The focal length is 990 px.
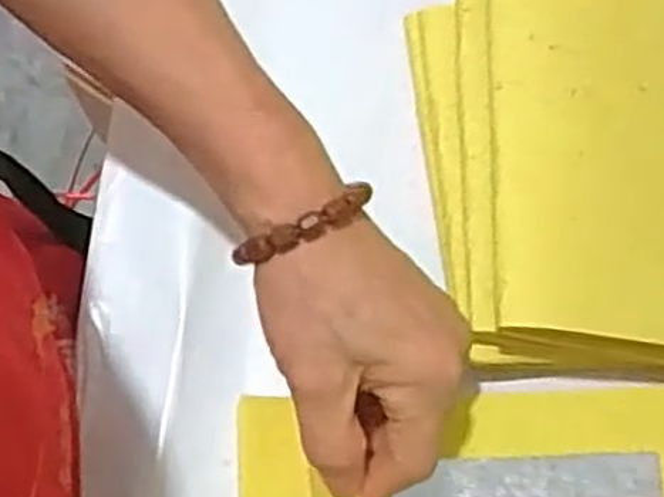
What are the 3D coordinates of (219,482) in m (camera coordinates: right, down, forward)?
(-0.045, 0.094, 0.398)

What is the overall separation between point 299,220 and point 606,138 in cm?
14.6

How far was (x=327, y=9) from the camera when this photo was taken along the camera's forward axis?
0.482 m

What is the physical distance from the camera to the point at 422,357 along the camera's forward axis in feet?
1.068

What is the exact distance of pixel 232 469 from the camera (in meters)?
0.400

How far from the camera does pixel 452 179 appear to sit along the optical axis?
417 mm

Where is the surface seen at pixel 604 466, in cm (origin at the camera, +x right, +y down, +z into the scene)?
(10.6, 8.5, 40.2)

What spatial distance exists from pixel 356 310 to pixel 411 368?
2.6 centimetres

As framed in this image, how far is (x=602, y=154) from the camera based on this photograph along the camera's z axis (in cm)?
39.8

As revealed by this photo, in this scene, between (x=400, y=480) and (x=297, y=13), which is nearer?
(x=400, y=480)

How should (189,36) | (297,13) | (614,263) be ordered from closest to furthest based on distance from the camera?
(189,36) → (614,263) → (297,13)

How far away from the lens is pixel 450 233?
1.365 feet

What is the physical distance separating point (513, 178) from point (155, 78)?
0.499 ft

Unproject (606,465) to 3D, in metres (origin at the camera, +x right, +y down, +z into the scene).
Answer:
(0.106, 0.085, 0.402)

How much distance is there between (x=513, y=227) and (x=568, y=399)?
0.077 m

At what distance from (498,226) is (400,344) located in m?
0.083

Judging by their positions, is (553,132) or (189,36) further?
(553,132)

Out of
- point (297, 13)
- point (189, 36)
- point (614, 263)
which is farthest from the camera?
point (297, 13)

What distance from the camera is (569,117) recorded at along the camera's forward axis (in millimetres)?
399

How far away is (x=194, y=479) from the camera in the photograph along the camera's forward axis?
395 millimetres

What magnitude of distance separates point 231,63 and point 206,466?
16.7 cm

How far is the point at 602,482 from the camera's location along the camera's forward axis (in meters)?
0.400

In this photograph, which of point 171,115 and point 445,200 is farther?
point 445,200
